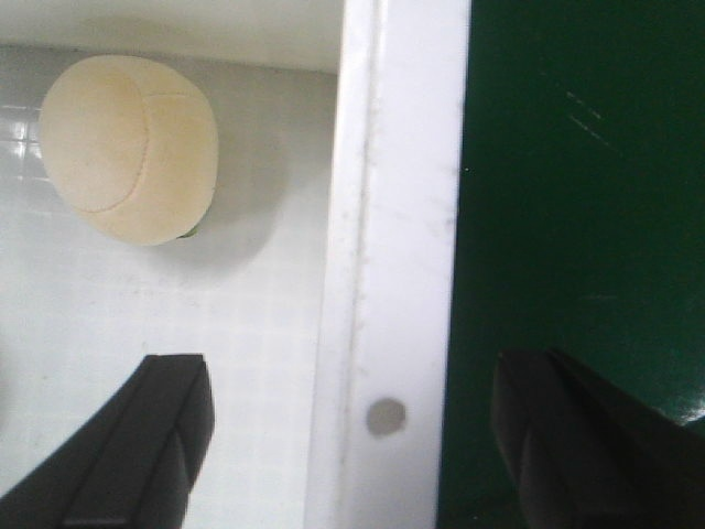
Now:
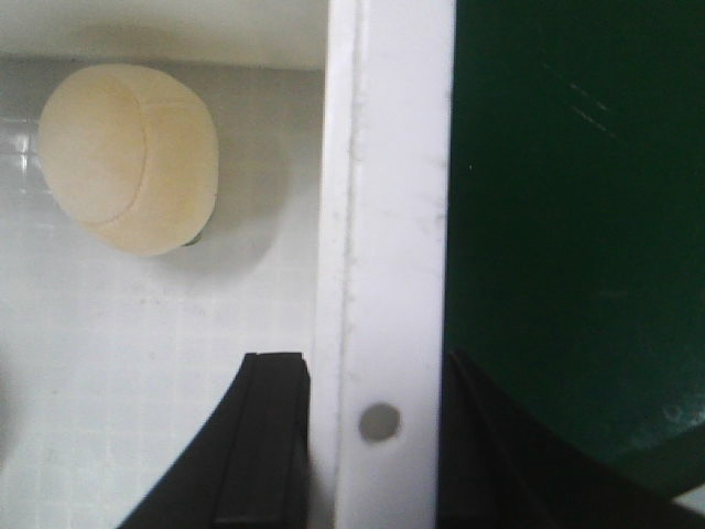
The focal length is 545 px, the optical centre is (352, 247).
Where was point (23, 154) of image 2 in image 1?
[21, 141]
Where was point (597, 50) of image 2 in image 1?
[594, 59]
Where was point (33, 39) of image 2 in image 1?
[37, 26]
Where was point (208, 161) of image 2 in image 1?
[208, 154]
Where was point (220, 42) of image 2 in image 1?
[224, 37]
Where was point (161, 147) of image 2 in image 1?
[162, 138]
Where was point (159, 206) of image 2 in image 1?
[157, 197]
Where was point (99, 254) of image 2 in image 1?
[95, 243]
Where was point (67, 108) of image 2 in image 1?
[70, 96]
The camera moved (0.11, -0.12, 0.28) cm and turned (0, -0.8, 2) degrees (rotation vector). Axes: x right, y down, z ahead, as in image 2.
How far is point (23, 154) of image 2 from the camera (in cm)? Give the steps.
Match in image 1: (21, 141)
Lens distortion: small
Without the rotation = (21, 141) rotated by (0, 0.8, -2) degrees = (28, 153)
Disparity in x = 28 - 23 = 5 px, too small to triangulate
Depth by eye ≈ 27.5 cm
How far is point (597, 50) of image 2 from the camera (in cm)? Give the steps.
Match in image 1: (594, 59)
Lens distortion: small
Without the rotation = (594, 59) rotated by (0, 0.8, -2) degrees = (596, 49)
Disparity in x = 596 - 597 = -1 px, too small to triangulate
Depth by eye ≈ 25.4 cm
